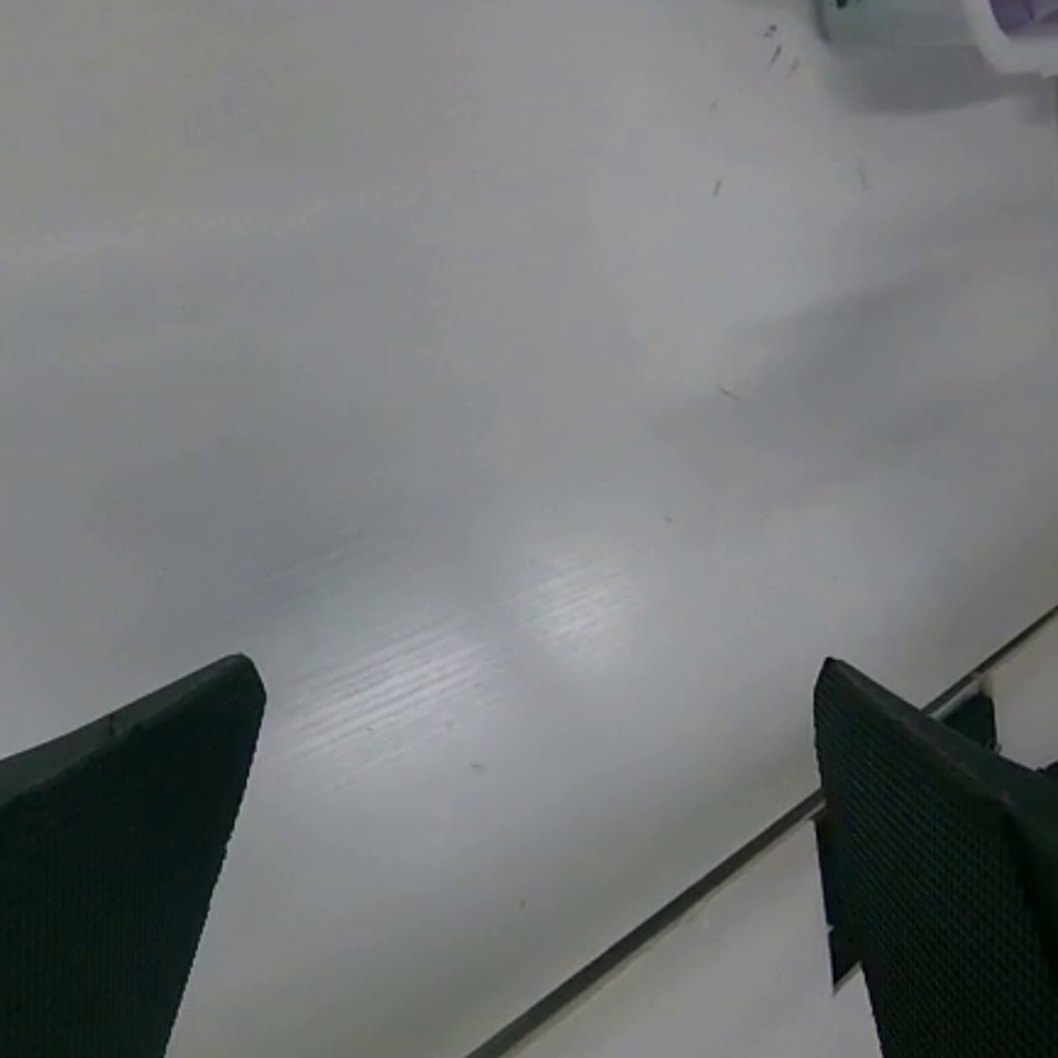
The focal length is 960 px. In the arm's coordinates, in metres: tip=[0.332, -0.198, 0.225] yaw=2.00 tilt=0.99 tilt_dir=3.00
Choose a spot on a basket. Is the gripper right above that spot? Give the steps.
Basket: pixel (919, 8)
Going straight down, the gripper lands at: (144, 565)
Error right in the image ≈ 0.320 m
Error up in the image ≈ 0.241 m
Image right, in the arm's axes = (cos(yaw), sin(yaw)) = (cos(2.00), sin(2.00)) = (-0.416, 0.909)
Image up, in the arm's axes = (-sin(yaw), cos(yaw)) = (-0.909, -0.416)
Move = error right * image right + error up * image up = 0.320 * (-0.416, 0.909) + 0.241 * (-0.909, -0.416) = (-0.352, 0.191) m
Target = tip + move = (0.332, -0.198) + (-0.352, 0.191) = (-0.020, -0.007) m
Length of the move = sqrt((-0.352)^2 + 0.191^2) = 0.400 m
Lined up (within 0.02 m)? 0.400 >= 0.02, so no
